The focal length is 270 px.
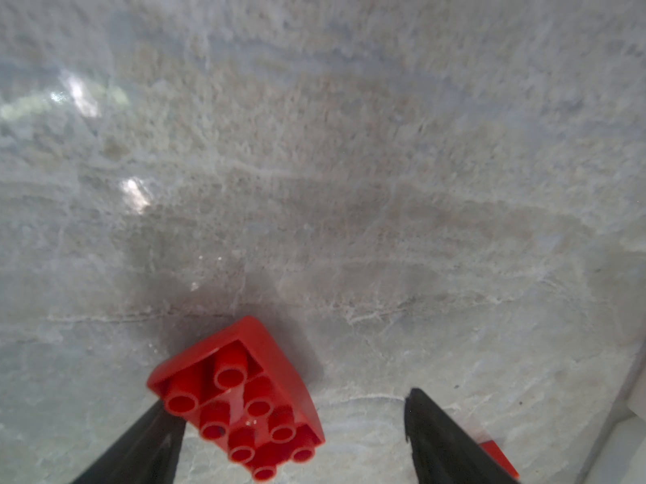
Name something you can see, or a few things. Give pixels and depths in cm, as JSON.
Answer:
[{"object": "glossy red studded plastic brick", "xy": [236, 402], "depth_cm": 8.3}, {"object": "marble bench", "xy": [291, 167], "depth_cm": 7.8}]

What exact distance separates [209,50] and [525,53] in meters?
0.086

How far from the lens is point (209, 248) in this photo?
80 mm

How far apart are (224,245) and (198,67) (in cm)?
4.4

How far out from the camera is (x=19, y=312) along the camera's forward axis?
71mm

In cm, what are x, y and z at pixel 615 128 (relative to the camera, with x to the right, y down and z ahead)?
(9.8, -3.6, 10.4)

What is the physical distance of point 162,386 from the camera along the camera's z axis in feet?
0.246

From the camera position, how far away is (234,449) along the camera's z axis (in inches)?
3.41

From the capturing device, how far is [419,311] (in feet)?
0.381

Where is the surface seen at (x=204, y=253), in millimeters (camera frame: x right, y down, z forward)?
(-37, 4, 80)

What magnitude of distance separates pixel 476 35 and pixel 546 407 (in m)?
0.204

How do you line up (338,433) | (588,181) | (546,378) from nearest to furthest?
1. (588,181)
2. (338,433)
3. (546,378)

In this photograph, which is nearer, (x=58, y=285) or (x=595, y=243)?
(x=58, y=285)

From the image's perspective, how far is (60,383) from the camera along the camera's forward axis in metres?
0.084

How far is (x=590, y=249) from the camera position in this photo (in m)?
0.127

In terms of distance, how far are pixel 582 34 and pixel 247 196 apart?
0.104 metres

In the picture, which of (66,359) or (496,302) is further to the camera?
(496,302)

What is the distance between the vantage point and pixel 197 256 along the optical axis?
80 mm
